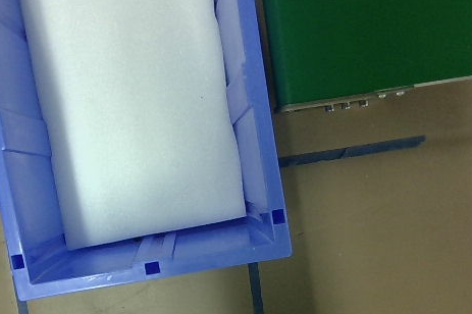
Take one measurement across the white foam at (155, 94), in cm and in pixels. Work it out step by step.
Actual span ≈ 17.6 cm
Edge pixels: (42, 114), (224, 82)
Apparent span = √((224 - 42)² + (114 - 82)²) = 185 px
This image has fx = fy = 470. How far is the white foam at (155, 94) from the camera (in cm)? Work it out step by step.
Distance = focal length · actual span / apparent span = 470 · 17.6 / 185 = 44.7 cm
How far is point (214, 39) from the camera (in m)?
0.438
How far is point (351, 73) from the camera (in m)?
0.410
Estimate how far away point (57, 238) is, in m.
0.447
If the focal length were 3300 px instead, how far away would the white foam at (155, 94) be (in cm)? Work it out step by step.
Distance = focal length · actual span / apparent span = 3300 · 17.6 / 185 = 313.9 cm
